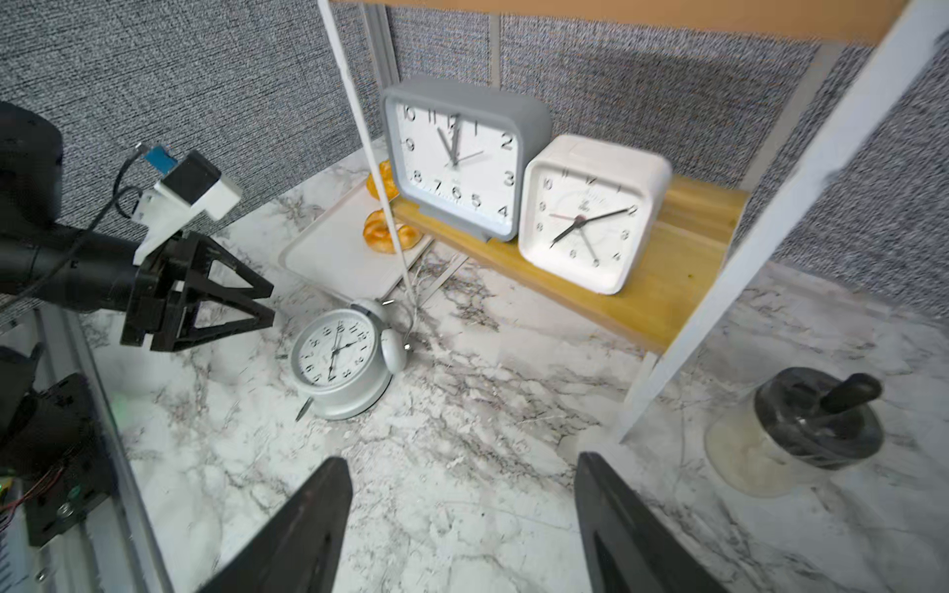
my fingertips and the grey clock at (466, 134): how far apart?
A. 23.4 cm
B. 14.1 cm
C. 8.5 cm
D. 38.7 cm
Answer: A
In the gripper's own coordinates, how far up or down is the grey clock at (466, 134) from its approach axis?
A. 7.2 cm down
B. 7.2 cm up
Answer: B
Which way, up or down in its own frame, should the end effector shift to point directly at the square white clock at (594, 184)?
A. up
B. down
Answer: A
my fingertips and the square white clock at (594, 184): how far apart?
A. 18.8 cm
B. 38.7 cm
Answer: A
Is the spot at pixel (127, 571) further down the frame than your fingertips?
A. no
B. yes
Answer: B
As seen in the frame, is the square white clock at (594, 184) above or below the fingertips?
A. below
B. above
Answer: B
